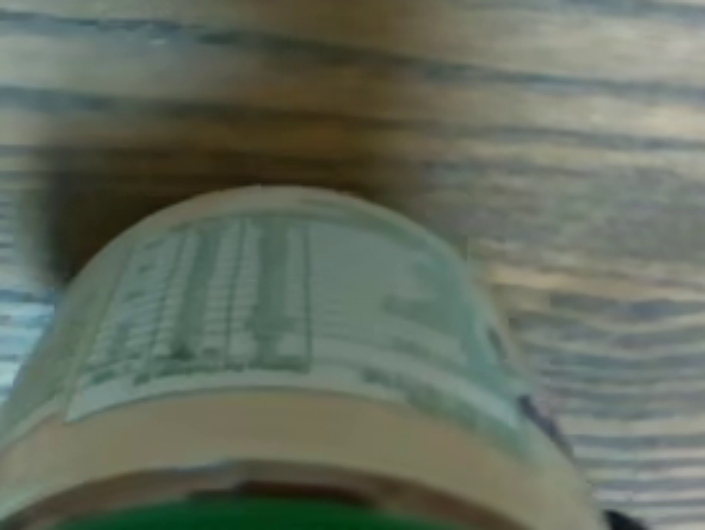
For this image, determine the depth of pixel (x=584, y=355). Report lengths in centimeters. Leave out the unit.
12.3
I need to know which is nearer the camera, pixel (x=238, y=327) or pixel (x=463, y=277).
pixel (x=238, y=327)
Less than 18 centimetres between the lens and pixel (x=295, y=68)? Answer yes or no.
yes
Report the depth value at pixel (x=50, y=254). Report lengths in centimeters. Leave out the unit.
11.1
